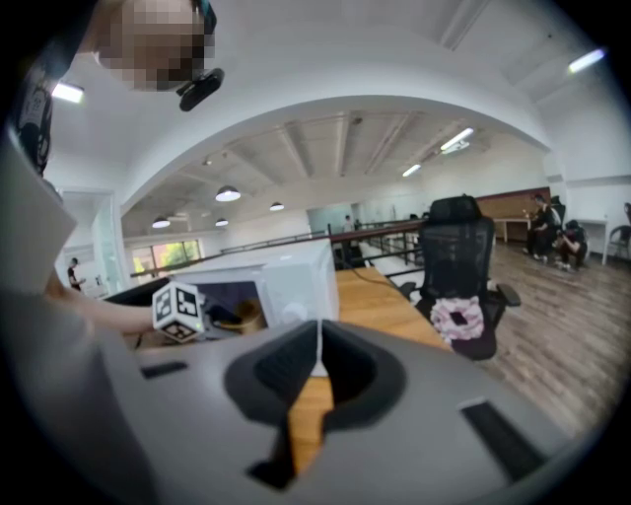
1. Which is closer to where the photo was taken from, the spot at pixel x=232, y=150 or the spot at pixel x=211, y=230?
spot at pixel x=232, y=150
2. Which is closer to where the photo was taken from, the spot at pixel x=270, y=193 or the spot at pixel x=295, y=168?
spot at pixel x=295, y=168
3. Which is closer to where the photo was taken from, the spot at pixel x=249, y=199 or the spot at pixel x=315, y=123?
spot at pixel x=315, y=123
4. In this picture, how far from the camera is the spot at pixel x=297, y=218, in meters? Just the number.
5.42
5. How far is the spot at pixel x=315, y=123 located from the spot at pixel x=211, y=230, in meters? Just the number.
5.10
